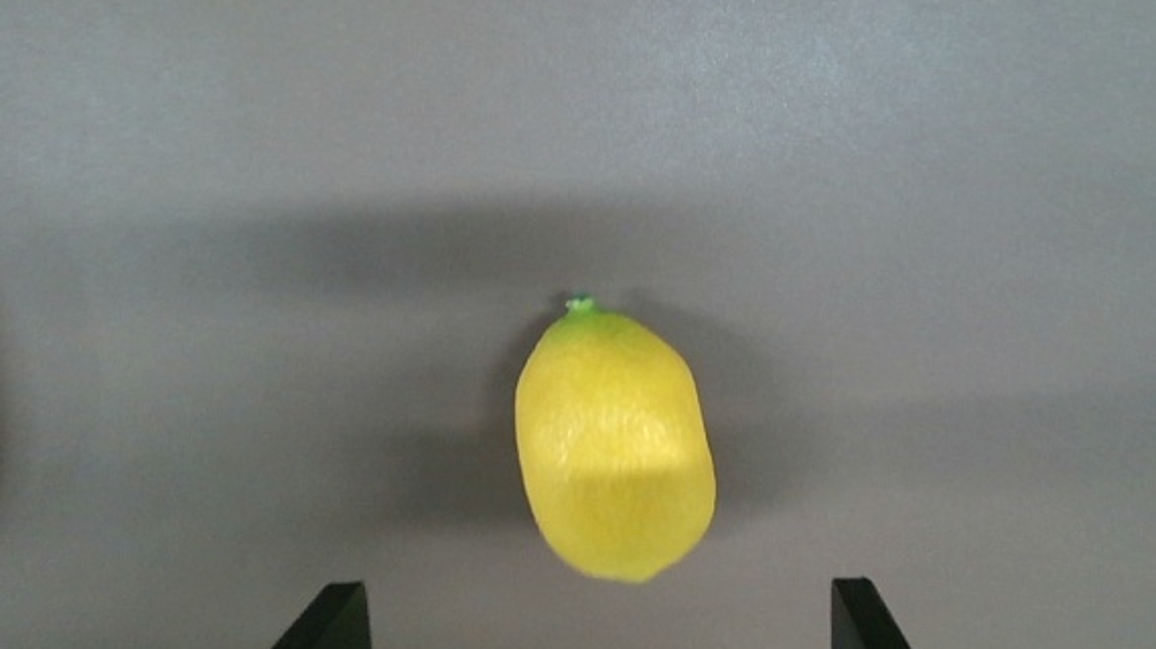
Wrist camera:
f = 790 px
Find the true width of the lemon. [m] Format: JSON

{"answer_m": 0.057}

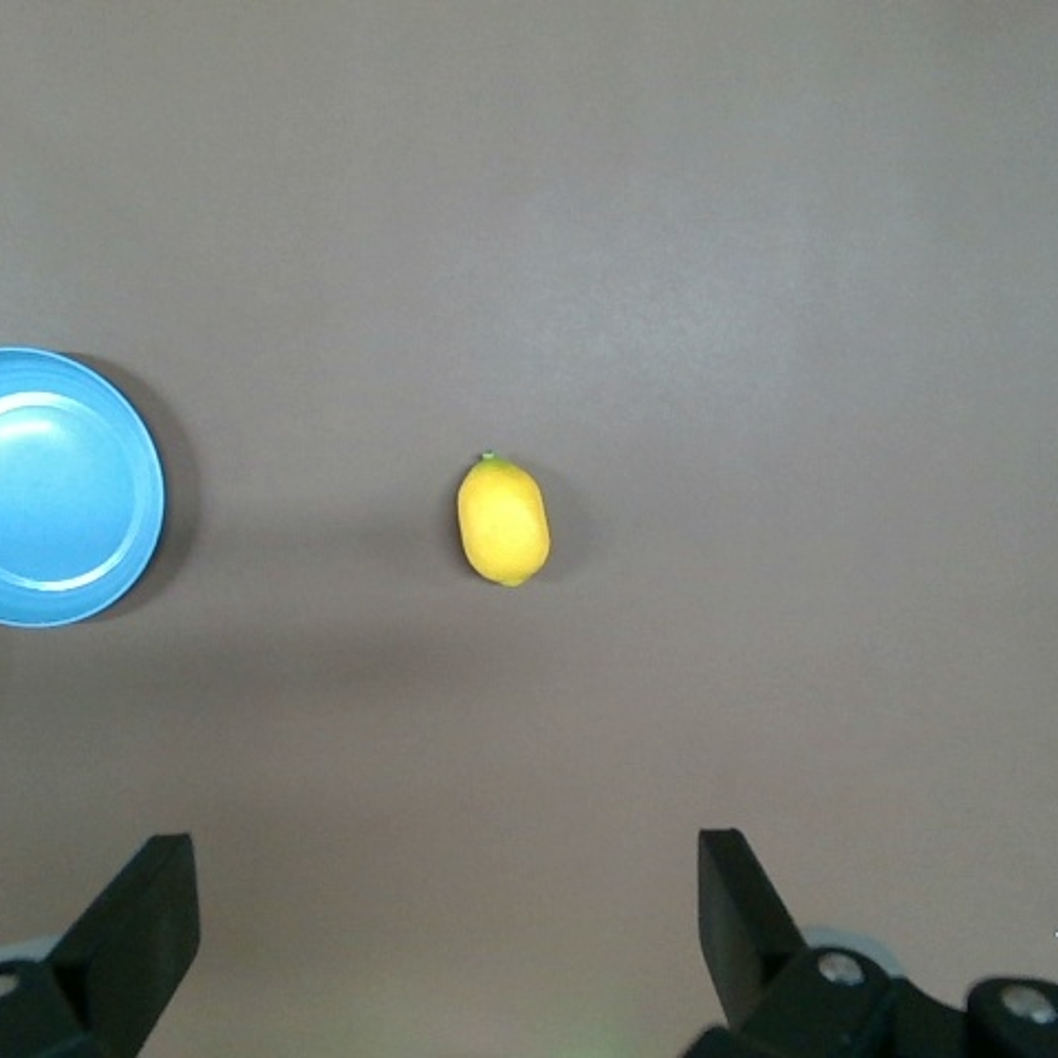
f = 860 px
Find the true width of the yellow lemon. [m] Format: JSON

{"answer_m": 0.055}

